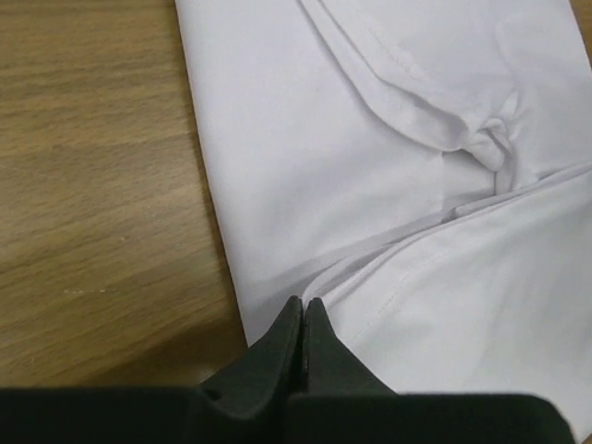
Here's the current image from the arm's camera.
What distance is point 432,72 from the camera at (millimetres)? 224 millimeters.
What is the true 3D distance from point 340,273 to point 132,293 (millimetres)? 78 millimeters.
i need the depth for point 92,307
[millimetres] 154 millimeters.
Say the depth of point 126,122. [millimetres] 165 millimeters.
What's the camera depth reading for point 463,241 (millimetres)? 208 millimeters.
